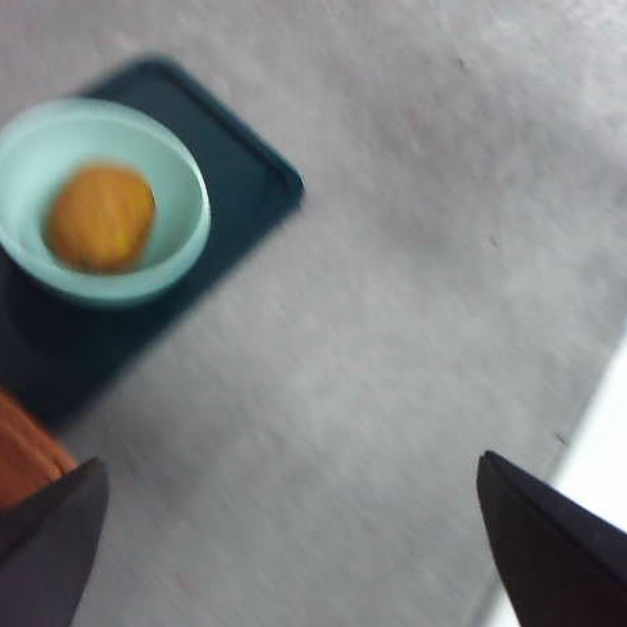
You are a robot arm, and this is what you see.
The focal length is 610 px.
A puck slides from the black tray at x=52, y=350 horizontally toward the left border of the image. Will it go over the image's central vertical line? no
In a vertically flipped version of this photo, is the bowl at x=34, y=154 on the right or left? left
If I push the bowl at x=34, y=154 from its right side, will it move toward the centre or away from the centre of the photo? away from the centre
